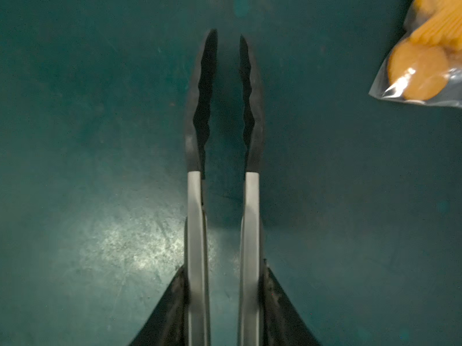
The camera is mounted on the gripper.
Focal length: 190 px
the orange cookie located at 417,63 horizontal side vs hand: right
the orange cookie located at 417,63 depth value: 14 centimetres
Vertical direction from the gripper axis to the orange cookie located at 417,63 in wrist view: up
